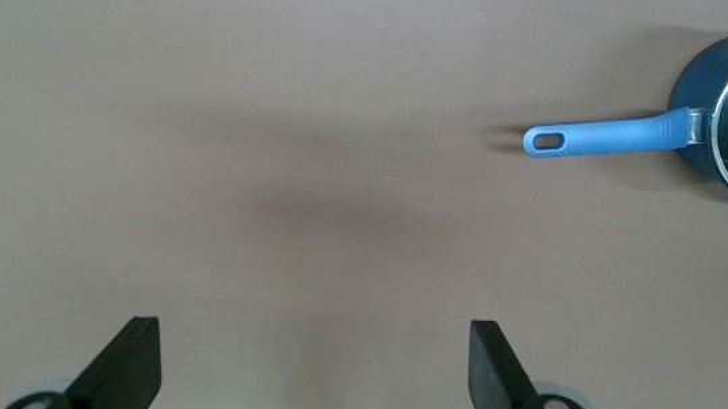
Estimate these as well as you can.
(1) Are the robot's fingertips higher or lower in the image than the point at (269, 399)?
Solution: Higher.
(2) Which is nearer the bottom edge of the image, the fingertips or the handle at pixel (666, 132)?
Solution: The fingertips.
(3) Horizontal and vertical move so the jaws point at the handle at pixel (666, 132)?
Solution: Right by 300 millimetres, up by 34 millimetres.
